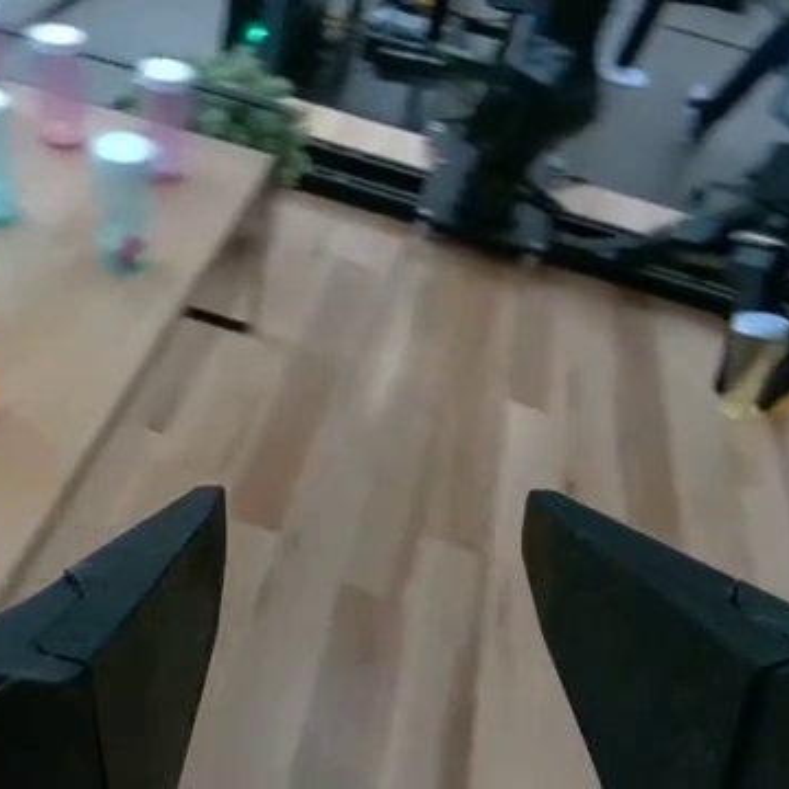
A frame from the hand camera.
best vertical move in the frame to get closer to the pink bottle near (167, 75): up
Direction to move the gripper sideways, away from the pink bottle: right.
